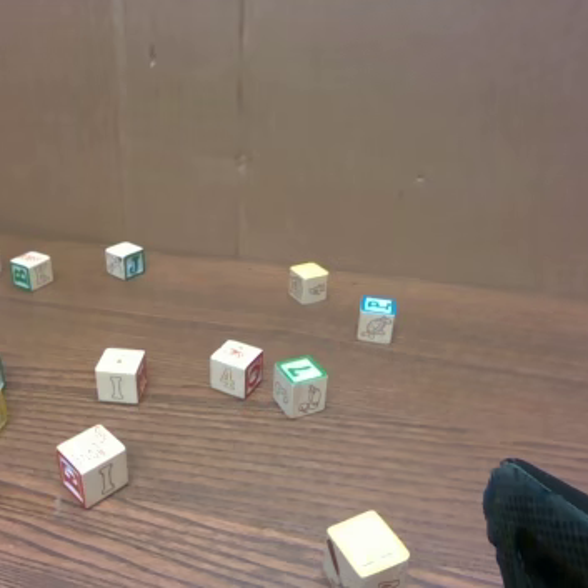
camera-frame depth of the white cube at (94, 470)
About 30.7 cm from the camera.
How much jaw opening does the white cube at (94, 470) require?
It measures about 4.1 cm.
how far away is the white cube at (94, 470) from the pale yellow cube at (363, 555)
That's roughly 15.2 cm.
